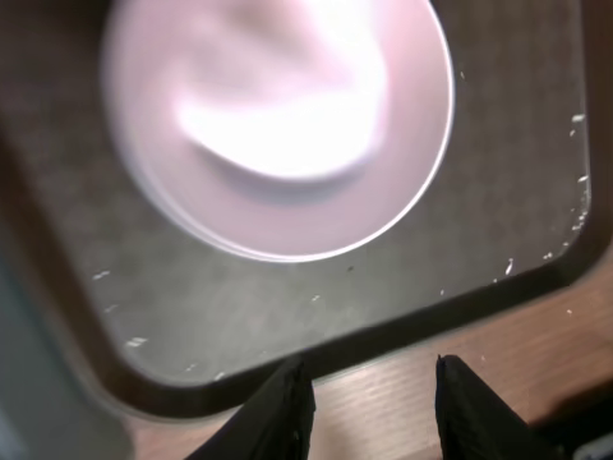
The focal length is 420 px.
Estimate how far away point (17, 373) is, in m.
0.156
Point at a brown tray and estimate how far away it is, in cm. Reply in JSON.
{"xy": [184, 318], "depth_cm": 20.5}
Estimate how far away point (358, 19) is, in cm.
18.6
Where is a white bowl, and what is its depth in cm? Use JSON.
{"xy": [286, 185], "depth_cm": 20.0}
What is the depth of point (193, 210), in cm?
18.8
